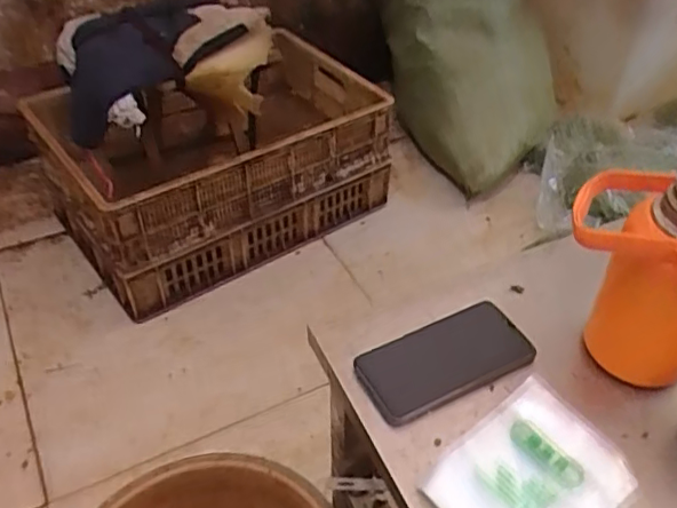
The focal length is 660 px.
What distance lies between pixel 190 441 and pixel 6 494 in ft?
0.910

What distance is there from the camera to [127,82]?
3.987 feet

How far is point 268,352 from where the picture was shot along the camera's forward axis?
1212mm

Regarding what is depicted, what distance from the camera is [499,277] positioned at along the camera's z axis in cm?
66.4

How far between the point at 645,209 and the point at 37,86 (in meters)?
1.413

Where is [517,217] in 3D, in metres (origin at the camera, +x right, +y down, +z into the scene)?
(0.426, -0.086, 1.557)

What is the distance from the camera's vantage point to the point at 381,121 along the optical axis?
139.4cm

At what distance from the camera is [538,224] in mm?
1319

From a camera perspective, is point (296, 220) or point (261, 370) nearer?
point (261, 370)

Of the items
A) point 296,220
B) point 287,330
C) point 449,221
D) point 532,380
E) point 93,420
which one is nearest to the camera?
point 532,380

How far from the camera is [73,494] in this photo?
1.039 meters

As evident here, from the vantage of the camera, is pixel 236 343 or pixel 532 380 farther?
pixel 236 343

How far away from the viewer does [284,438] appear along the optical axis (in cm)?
106.6

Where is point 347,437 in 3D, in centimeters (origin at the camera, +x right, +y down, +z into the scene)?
(0.9, 19.5, 70.7)

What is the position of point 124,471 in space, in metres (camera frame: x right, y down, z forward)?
(-0.332, 0.338, 1.056)

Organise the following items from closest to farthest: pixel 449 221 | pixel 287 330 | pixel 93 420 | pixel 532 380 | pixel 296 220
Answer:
1. pixel 532 380
2. pixel 93 420
3. pixel 287 330
4. pixel 296 220
5. pixel 449 221

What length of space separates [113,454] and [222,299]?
1.172 ft

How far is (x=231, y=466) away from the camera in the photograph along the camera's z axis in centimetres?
88.4

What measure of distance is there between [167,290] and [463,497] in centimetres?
91.6

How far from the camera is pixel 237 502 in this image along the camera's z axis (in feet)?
2.939

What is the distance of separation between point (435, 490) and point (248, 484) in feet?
1.449

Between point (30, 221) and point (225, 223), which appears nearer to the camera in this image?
point (225, 223)

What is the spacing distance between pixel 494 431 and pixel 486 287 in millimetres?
169
